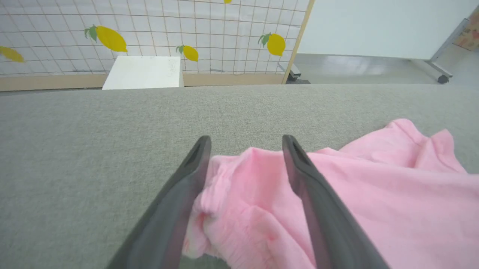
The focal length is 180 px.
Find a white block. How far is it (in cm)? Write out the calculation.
Pixel: (143, 72)
Endpoints: (109, 72), (181, 70)
Apparent size = √((181 - 109)² + (72 - 70)²) = 72 px
Real size ≈ 22.9 cm
Depth = focal length · real size / apparent size = 180 · 22.9 / 72 = 57.2 cm
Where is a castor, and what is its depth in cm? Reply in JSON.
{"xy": [443, 78], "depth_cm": 122.3}
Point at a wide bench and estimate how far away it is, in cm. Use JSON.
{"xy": [75, 149], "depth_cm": 17.3}
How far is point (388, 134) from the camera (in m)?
0.208
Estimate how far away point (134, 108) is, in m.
0.219
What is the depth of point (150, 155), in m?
0.176
